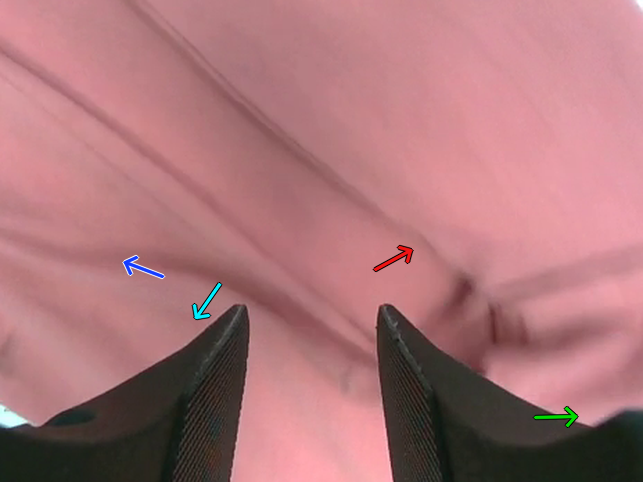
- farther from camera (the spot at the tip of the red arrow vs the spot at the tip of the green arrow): spot at the tip of the green arrow
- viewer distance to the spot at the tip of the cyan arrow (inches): 8.0
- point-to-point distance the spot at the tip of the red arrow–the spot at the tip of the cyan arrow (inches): 3.3
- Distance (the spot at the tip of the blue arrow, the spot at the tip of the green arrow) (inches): 7.9
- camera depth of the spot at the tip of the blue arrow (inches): 7.6
